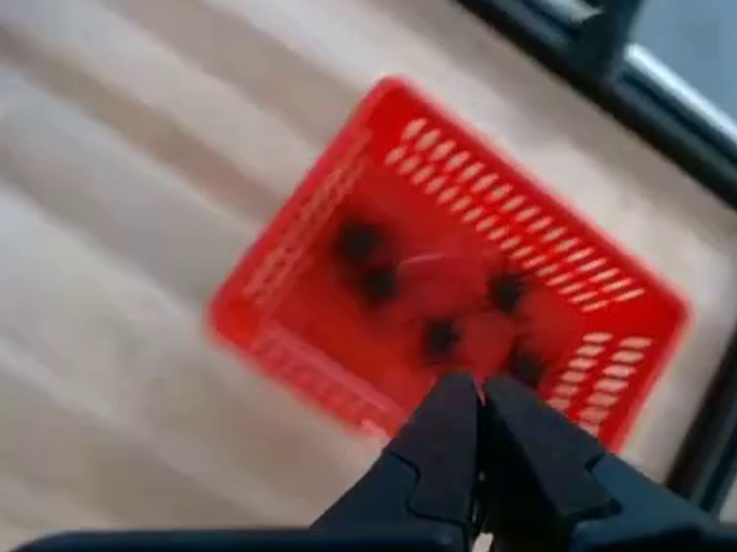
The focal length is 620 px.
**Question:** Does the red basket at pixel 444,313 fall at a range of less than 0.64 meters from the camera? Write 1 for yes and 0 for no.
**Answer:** 1

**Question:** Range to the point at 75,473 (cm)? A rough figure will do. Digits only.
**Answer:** 25

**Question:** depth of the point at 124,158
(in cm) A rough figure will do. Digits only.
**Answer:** 27

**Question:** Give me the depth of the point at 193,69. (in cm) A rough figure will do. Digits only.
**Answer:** 28

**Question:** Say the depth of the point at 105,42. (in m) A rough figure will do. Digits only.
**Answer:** 0.27

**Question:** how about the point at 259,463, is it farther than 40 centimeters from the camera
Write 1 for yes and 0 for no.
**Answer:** 0

